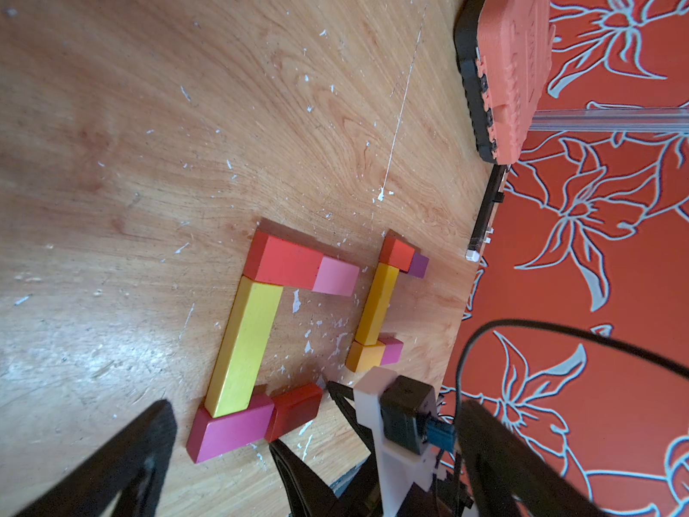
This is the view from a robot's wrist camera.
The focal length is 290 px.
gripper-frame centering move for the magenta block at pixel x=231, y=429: 5.9 centimetres left; 11.0 centimetres down
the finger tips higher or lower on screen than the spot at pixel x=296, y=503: higher
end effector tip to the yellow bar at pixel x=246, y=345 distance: 11.3 centimetres
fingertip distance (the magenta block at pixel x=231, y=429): 14.2 centimetres
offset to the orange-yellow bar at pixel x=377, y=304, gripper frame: 7.2 centimetres right; 11.2 centimetres down; 20.6 centimetres forward
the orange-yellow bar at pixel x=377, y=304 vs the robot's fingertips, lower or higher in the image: higher
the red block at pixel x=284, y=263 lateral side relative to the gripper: left
